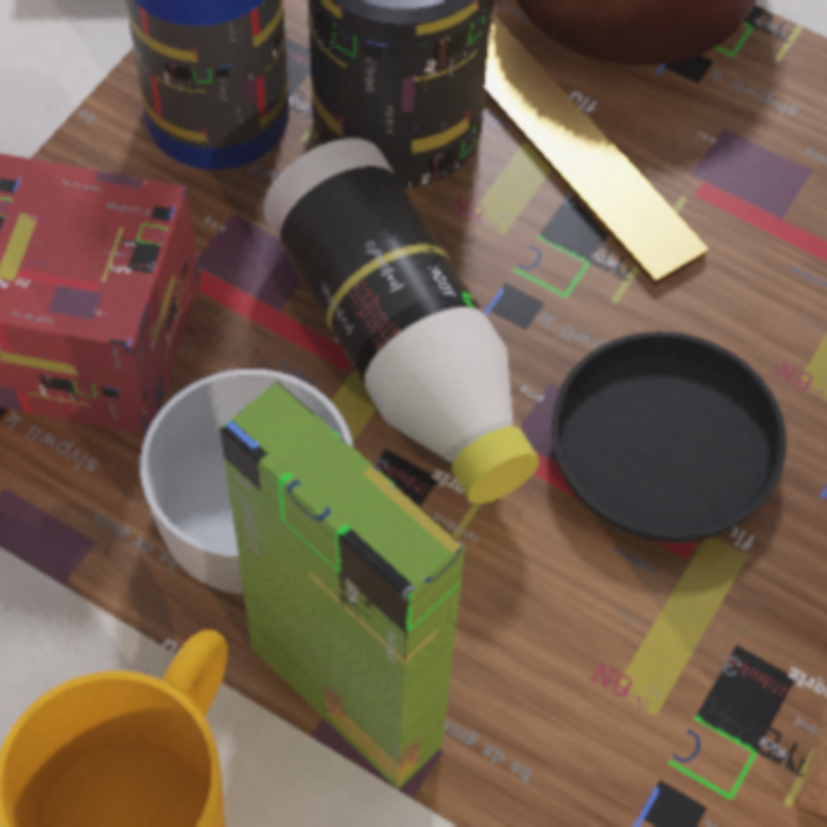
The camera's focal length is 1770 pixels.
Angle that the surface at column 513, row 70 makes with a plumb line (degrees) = 90
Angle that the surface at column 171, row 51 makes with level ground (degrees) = 90
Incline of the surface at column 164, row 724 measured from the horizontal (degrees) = 87
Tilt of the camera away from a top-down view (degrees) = 30
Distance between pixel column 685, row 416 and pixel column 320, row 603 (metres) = 0.214
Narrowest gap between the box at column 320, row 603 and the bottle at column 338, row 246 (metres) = 0.069
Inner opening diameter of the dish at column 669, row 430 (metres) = 0.086
